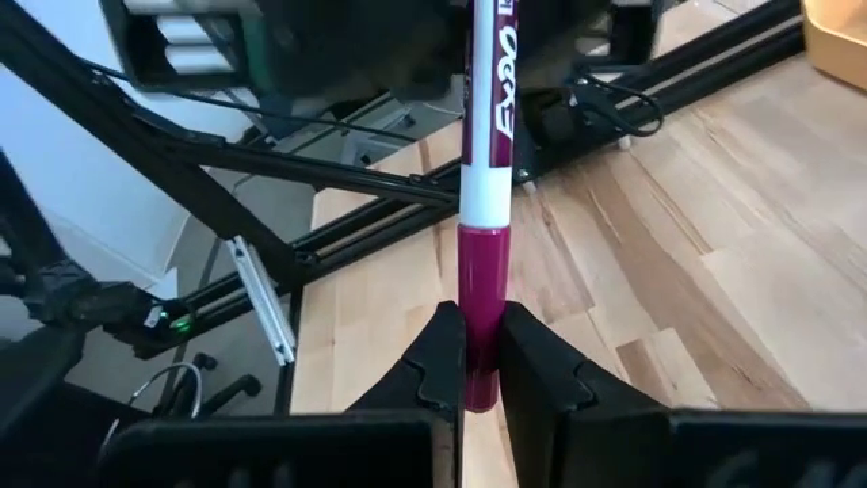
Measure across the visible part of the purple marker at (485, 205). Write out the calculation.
Physical span ≈ 1.0 cm
Edges: (460, 204), (509, 206)
Apparent span = √((509 − 460)² + (206 − 204)²) = 49 px
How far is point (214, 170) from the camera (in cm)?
46.7
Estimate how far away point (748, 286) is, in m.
0.317
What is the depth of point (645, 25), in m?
0.166
